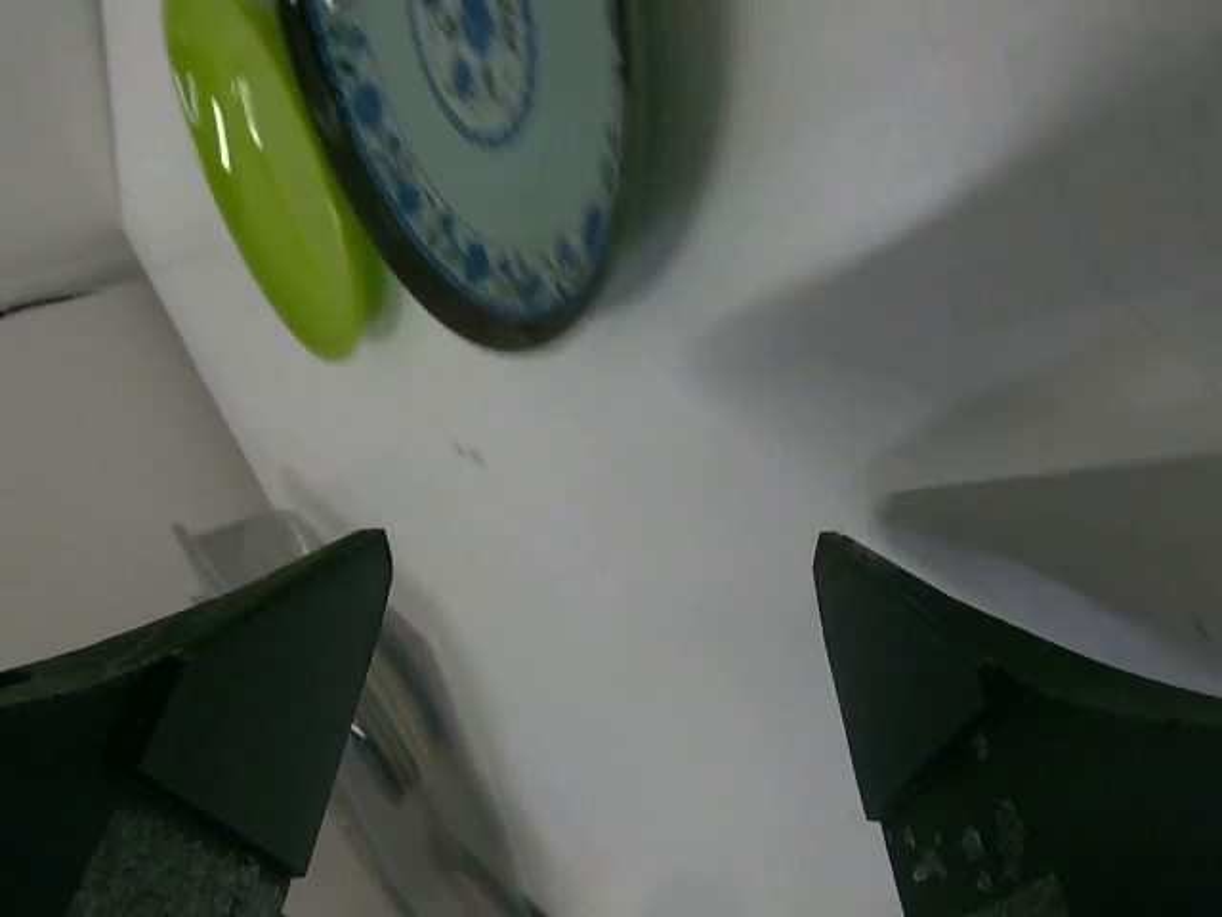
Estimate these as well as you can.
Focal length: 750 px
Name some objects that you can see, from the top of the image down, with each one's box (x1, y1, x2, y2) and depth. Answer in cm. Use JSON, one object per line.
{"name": "green plate", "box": [164, 0, 384, 359], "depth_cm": 31.8}
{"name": "blue patterned plate", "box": [281, 0, 628, 350], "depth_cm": 19.2}

